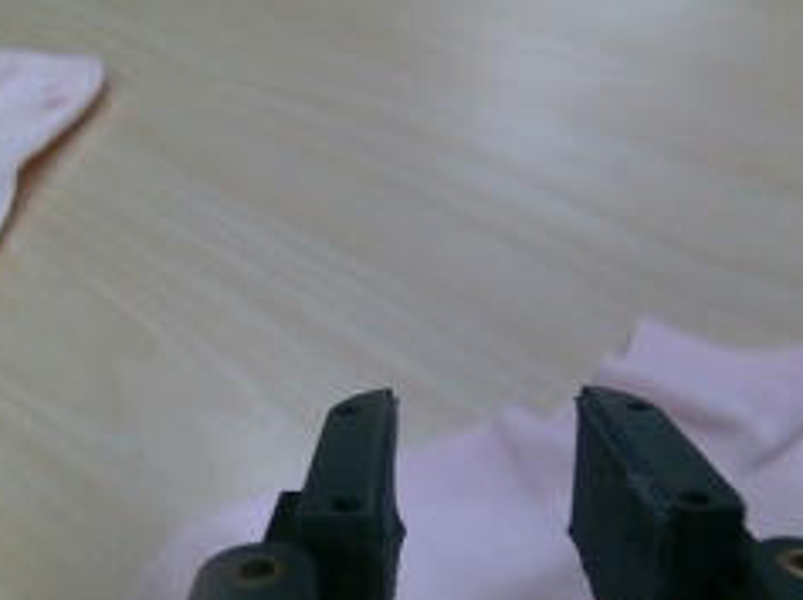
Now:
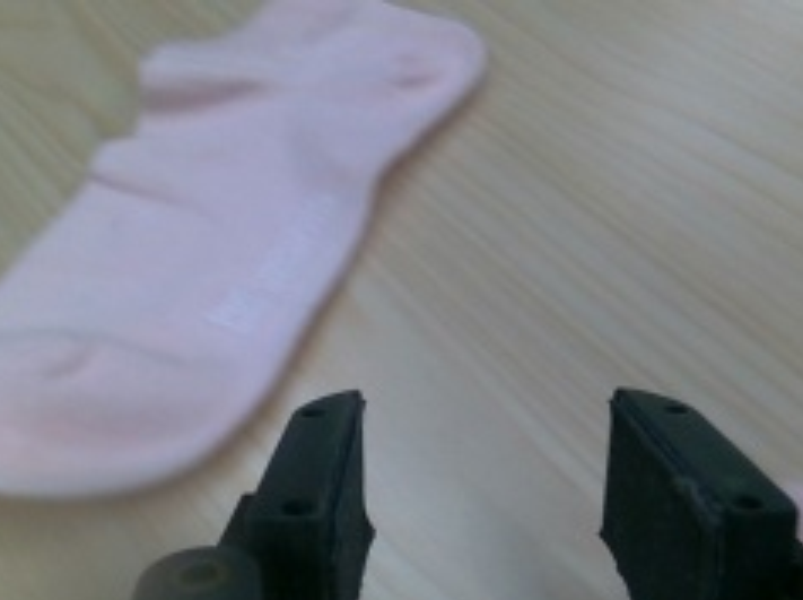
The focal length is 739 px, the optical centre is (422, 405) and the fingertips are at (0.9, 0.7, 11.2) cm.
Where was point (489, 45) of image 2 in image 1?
[109, 65]
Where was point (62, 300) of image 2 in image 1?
out of view
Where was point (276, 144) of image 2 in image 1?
out of view
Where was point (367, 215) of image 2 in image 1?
[14, 194]
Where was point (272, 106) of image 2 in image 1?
out of view
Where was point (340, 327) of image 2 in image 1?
out of view
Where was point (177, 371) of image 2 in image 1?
out of view
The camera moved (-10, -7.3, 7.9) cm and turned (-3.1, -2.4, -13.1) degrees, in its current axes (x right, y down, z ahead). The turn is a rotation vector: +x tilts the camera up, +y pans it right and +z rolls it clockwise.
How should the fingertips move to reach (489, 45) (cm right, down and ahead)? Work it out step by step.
Match in image 1: (109, 65)
Lens distortion: small
Without the rotation = (109, 65) rotated by (3.1, 2.4, 13.1) degrees = (226, -39)
Shift in x = 226 − 489 = -263 px
Pixels from centre = 226 − 422 = -196 px
Depth = (focal length × move right − pixels from centre × move ahead) / shift = (739 × (-10) − (-196) × 7.9) / (-263) = (-7390 − (-1548.4)) / (-263) = -5841.6 / (-263) = 22.2 cm
Right of the camera = (x − centre x) × depth / focal length = (489 − 422) × 22.2 / 739 = 2.0 cm
Down from the camera = (y − centre y) × depth / focal length = (45 − 405) × 22.2 / 739 = -10.8 cm
Offset = (right, down, depth) − fingertips = (2.0, -10.8, 22.2) − (0.9, 0.7, 11.2) = (1.1, -11.5, 11.0) cm
Would the fingertips close on that exact spot? no
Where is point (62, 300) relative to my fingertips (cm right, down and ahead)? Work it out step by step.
Match in image 1: out of view, so can't triangulate
Depth ≈ 18.1 cm
Right of the camera = (x − centre x) × depth / focal length = (62 − 422) × 18.1 / 739 = -8.8 cm
Down from the camera = (y − centre y) × depth / focal length = (300 − 405) × 18.1 / 739 = -2.6 cm
Offset = (right, down, depth) − fingertips = (-8.8, -2.6, 18.1) − (0.9, 0.7, 11.2) = (-9.7, -3.3, 6.9) cm
Would the fingertips close on that exact spot? no
